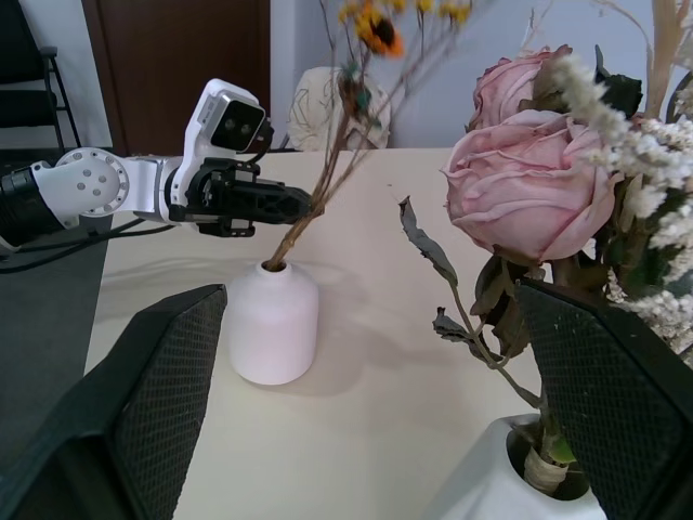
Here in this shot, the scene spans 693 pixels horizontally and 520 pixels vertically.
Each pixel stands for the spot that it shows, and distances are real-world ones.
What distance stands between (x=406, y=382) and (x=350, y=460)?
9.3 centimetres

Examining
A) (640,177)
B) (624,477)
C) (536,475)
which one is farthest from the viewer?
(536,475)

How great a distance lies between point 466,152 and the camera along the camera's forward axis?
12.8 centimetres

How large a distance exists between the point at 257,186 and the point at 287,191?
0.075 ft

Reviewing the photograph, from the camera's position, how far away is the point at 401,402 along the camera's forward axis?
0.371 metres

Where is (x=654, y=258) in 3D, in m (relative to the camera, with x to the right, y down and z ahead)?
(0.080, -0.001, 0.108)

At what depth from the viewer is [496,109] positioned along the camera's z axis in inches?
5.41

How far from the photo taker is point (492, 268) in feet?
0.465

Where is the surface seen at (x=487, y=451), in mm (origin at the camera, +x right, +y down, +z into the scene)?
(63, 82, 183)

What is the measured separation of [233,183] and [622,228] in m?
0.259

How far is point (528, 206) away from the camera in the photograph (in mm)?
111

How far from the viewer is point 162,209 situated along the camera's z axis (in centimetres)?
36.0

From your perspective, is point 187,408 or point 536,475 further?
point 536,475

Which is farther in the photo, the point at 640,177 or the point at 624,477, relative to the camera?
the point at 640,177

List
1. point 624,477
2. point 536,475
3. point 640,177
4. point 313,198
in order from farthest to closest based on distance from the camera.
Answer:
1. point 313,198
2. point 536,475
3. point 640,177
4. point 624,477

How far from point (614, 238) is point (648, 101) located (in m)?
0.036

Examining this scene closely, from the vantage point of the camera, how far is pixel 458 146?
132 millimetres

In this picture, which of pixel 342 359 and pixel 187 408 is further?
pixel 342 359

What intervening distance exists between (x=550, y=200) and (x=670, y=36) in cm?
4.6

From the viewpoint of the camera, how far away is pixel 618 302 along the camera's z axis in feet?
0.379

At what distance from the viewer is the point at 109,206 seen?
0.362 metres

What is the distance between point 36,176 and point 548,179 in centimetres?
37.5

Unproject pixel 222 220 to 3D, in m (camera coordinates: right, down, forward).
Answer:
(-0.093, -0.031, 0.333)
